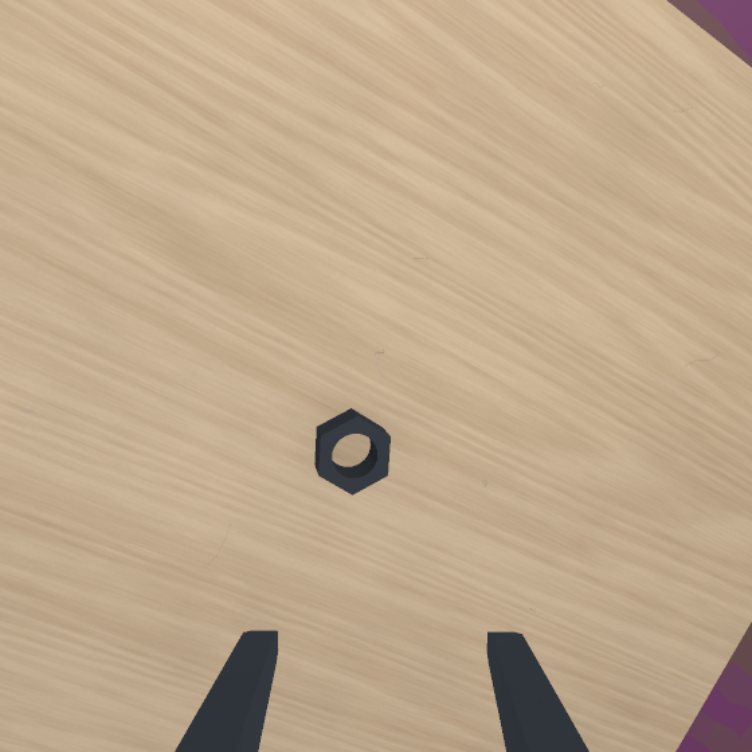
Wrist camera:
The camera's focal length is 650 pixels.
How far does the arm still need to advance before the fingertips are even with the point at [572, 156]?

About 0.100 meters

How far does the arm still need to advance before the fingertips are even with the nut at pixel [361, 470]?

About 0.077 meters

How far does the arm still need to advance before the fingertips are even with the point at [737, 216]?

About 0.111 meters

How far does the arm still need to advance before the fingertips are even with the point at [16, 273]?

About 0.067 meters

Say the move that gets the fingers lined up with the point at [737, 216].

Right 0.108 meters; up 0.070 meters

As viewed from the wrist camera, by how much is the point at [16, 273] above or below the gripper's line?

Up 0.055 meters

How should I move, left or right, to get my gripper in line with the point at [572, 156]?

Right

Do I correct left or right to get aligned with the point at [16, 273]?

Left

